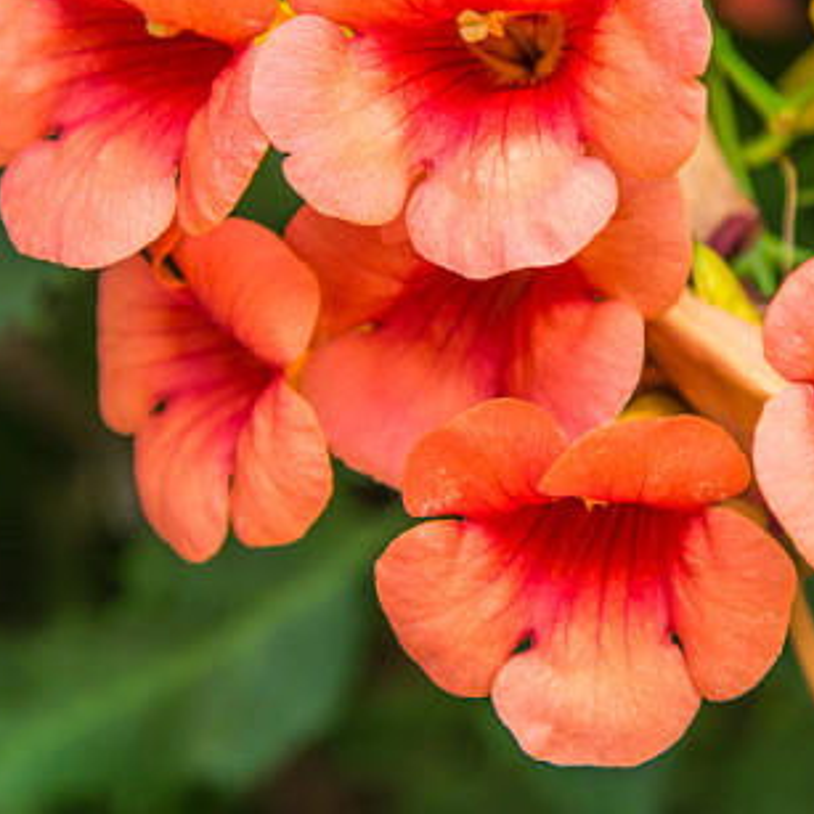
Q1. The pink-tinged petal at (600, 650) length in centimeters?
A1. Approximately 3.3 centimeters

Q2. Need depth of the pink-tinged petal at (600, 650) from the camera. In centimeters, please.
A2. Approximately 27.2 centimeters

